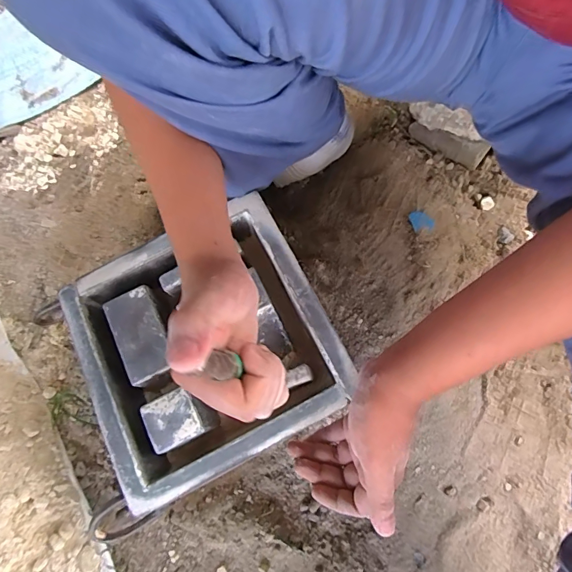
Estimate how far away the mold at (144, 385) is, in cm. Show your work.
Edge pixels: (95, 410), (317, 296)
True size: about 26.8 cm
Apparent size = sqrt((317 - 95)^2 + (410 - 296)^2) = 250 px
Focal length: about 400 px
Depth = focal length * true size / apparent size = 400 * 26.8 / 250 = 42.9 cm
